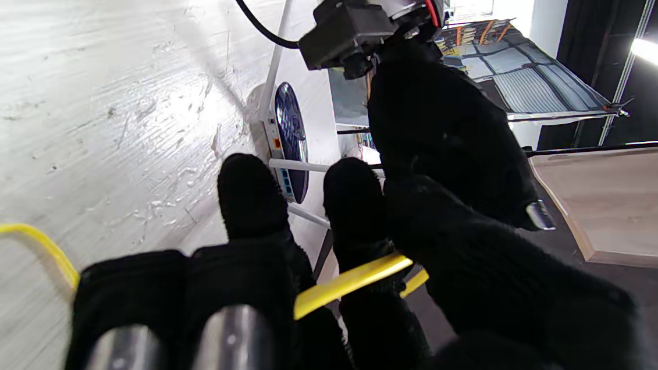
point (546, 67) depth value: 191.0 cm.
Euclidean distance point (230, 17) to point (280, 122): 15.4 cm.
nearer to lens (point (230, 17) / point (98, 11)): Point (98, 11).
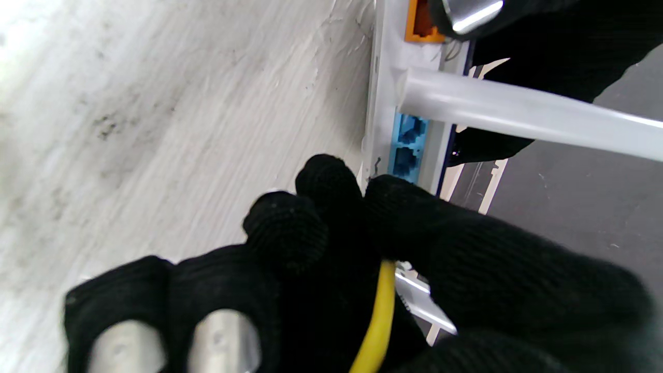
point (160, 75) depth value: 9.9 cm.
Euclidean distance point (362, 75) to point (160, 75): 14.4 cm.
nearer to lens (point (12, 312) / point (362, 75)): Point (12, 312).
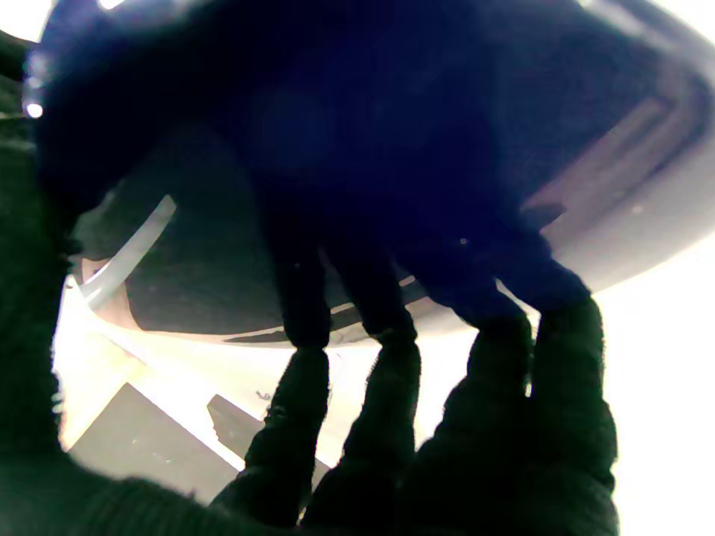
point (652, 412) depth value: 15.6 cm.
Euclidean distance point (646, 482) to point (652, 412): 5.5 cm.
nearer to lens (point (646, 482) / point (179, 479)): Point (646, 482).
